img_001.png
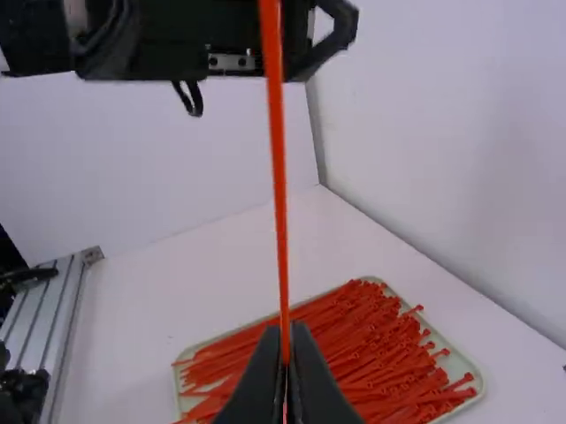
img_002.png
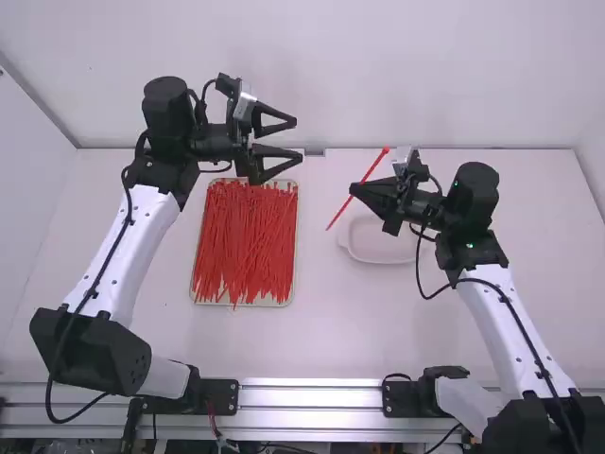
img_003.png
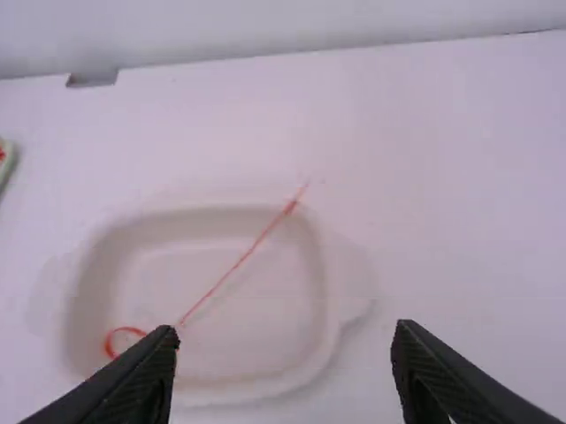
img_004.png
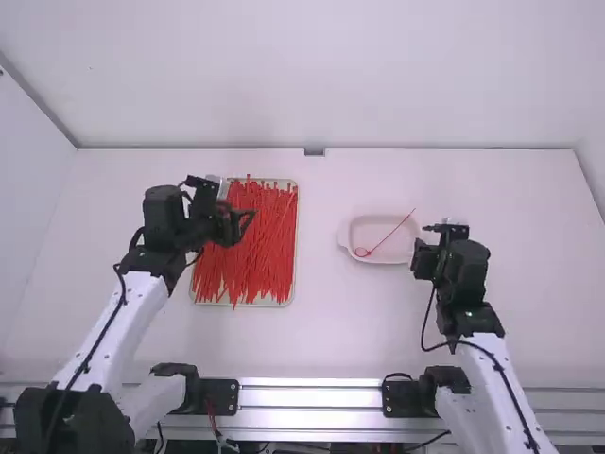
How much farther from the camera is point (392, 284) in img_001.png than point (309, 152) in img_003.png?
10.3 in
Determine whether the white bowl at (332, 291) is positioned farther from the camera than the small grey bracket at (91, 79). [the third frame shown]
No
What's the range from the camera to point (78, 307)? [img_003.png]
9.7 in
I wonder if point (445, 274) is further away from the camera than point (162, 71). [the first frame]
Yes
